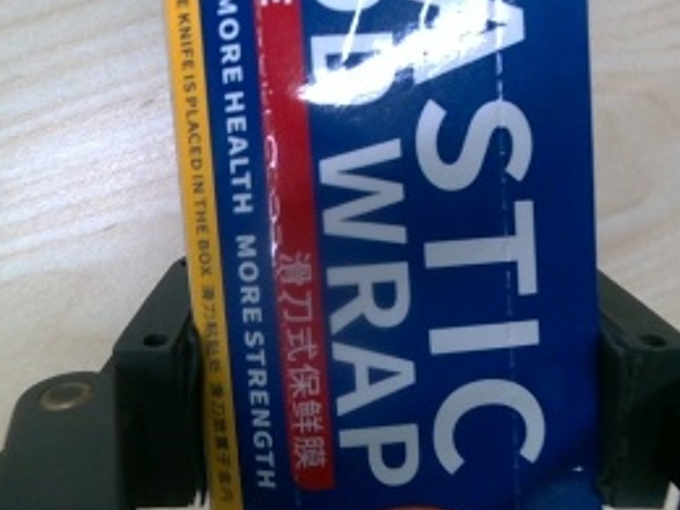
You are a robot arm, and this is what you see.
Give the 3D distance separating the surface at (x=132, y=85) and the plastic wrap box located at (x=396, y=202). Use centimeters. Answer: Roughly 7.1 cm
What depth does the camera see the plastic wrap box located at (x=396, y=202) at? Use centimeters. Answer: Roughly 7.5 cm
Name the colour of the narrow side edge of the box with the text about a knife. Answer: Yellow-orange
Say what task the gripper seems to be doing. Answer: Gripping a box of wrap
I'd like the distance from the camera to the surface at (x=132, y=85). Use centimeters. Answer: Roughly 11.6 cm
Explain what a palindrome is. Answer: A palindrome is a word or phrase that reads the same forwards and backwards, such as "level".
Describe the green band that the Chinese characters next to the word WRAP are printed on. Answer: The band with those Chinese characters is red, not green.
